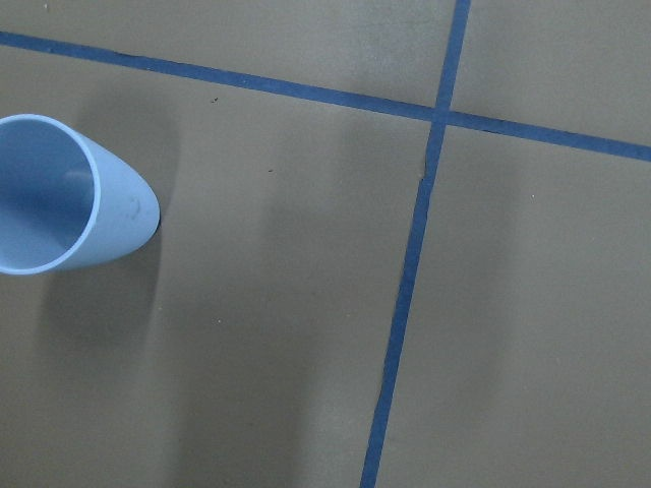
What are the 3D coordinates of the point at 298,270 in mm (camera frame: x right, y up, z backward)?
(-20, -20, -327)

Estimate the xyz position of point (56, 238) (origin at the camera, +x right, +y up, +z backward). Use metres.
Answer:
(-0.167, 0.002, -0.291)

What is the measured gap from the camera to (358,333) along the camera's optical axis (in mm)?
323

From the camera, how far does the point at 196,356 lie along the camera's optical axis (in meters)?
0.327

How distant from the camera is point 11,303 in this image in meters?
0.335

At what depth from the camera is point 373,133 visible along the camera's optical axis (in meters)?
0.328

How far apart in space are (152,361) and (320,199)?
0.536ft

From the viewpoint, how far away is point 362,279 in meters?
0.324

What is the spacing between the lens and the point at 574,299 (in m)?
0.317

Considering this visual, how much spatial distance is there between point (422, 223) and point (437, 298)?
0.053 metres

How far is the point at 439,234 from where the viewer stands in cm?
32.3

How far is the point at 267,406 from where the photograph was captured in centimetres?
32.4

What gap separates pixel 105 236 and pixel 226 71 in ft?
0.507

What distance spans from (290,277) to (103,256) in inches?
4.70

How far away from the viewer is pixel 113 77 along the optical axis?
33.8 cm

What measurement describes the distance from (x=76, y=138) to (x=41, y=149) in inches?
2.02

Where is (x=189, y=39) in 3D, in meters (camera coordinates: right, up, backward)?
(-0.098, 0.146, -0.337)

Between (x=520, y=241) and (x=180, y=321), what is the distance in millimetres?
241
